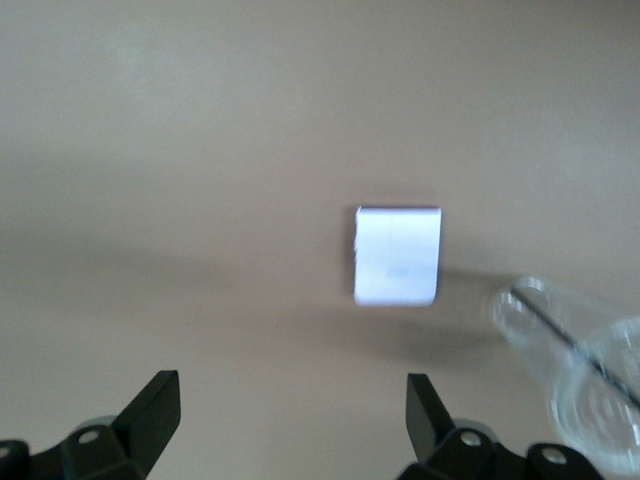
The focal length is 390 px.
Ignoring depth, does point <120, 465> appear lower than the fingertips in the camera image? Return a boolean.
True
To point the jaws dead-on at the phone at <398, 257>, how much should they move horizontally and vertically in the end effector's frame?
Right: 0.080 meters, up: 0.024 meters
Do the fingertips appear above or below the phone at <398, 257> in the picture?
Below
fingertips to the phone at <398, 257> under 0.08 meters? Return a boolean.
False
